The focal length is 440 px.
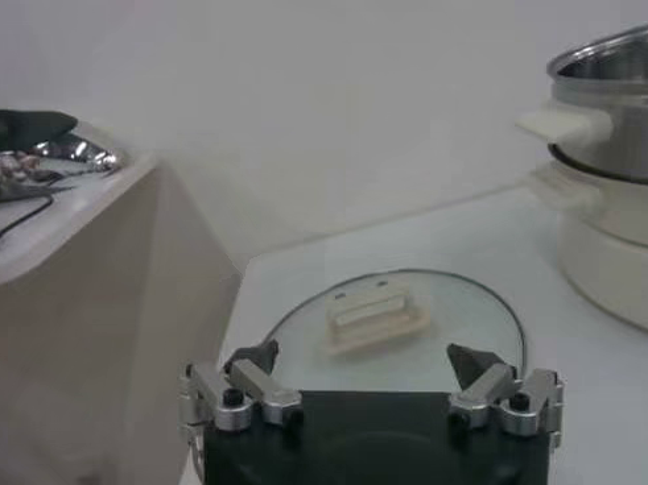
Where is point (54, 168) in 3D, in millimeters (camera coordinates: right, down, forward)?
(-358, -99, 595)

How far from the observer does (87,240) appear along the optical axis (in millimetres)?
726

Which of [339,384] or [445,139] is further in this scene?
[445,139]

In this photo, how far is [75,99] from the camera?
0.64 meters

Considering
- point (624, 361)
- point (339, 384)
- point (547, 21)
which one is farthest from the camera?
point (547, 21)

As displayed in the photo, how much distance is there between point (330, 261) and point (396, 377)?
10.18 inches

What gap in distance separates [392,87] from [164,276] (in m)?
0.49

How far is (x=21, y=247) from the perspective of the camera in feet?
1.30

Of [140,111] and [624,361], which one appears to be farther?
[140,111]

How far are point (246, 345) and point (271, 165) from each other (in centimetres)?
28.9

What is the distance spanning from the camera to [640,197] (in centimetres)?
30.9

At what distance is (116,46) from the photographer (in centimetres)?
60.7

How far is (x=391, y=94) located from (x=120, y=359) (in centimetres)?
67.5

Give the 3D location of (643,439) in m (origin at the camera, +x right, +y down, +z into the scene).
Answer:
(0.228, 0.141, 0.294)

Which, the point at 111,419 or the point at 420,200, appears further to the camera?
the point at 111,419

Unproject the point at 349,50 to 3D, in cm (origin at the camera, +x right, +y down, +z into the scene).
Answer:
(3.6, -26.9, 60.7)

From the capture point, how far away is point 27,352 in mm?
821

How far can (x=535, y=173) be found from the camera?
0.41 m

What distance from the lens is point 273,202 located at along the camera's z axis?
2.305 ft

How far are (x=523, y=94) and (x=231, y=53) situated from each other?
1.401 ft

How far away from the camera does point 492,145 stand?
0.66 m

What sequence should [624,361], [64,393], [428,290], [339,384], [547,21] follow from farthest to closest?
1. [64,393]
2. [547,21]
3. [428,290]
4. [339,384]
5. [624,361]

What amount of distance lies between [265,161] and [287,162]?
1.27 inches
